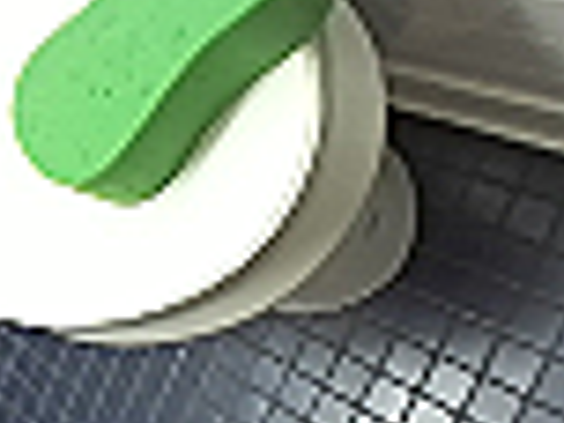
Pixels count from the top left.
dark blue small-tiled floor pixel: (552,374)
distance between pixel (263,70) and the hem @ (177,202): Not found
